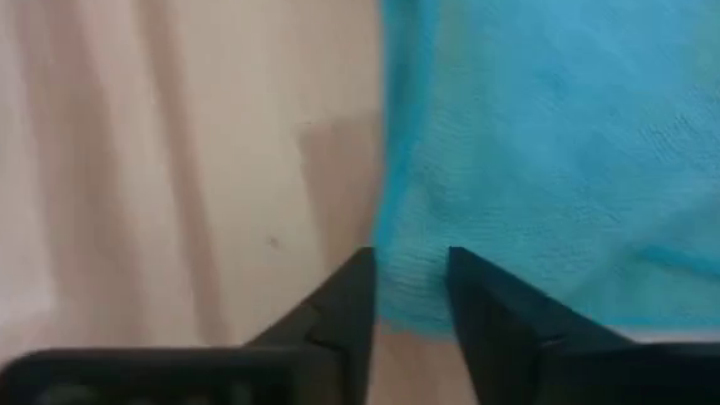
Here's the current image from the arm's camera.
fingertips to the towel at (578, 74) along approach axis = 4 centimeters.
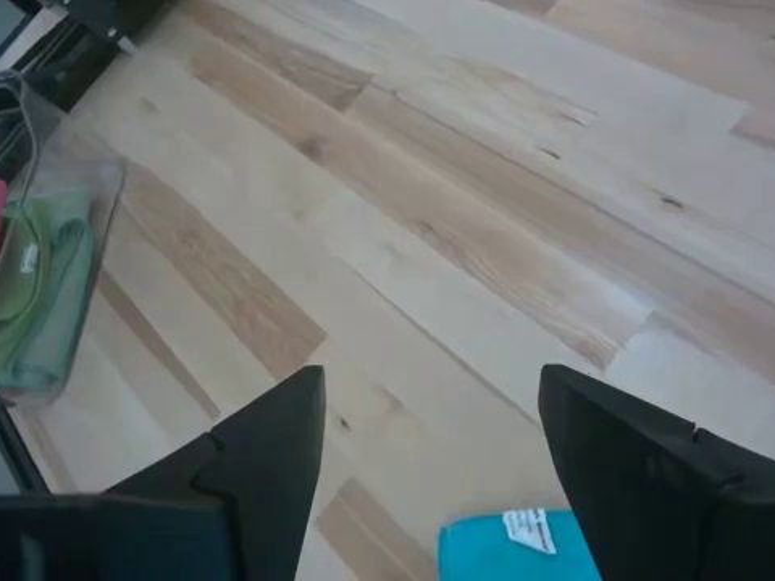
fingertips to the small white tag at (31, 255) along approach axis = 29 centimeters.
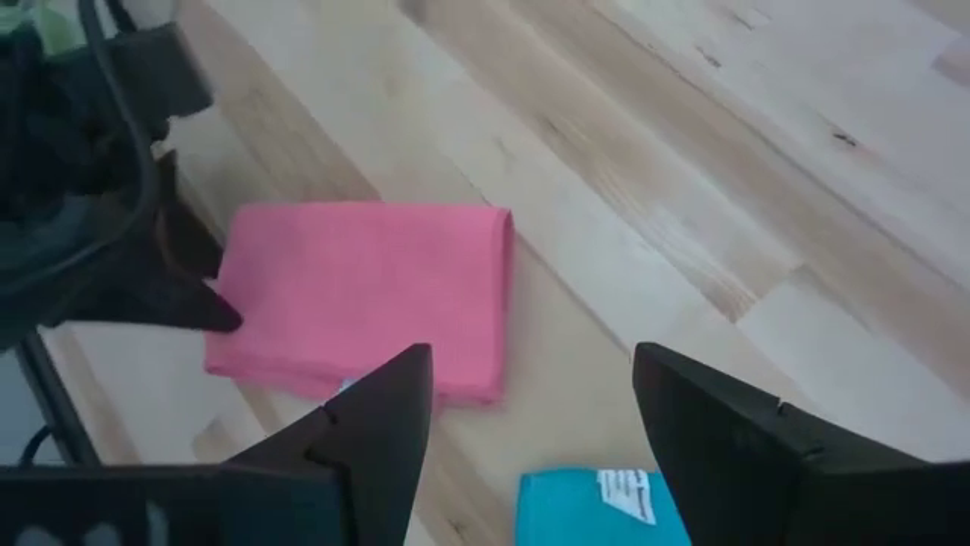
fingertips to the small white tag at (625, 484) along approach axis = 8 centimeters.
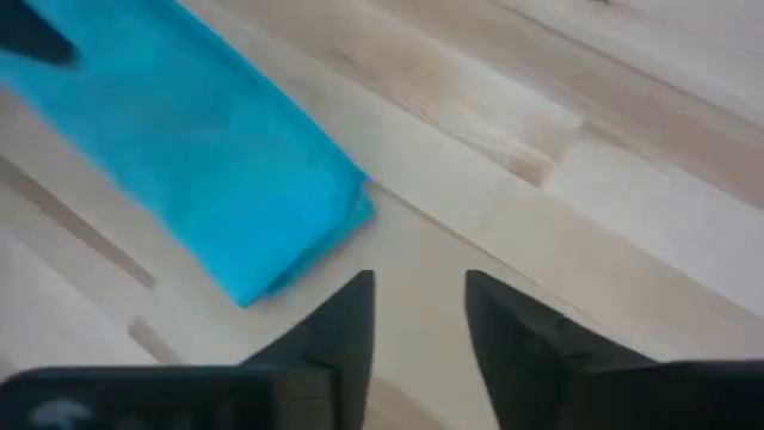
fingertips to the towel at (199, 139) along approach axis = 16 centimeters.
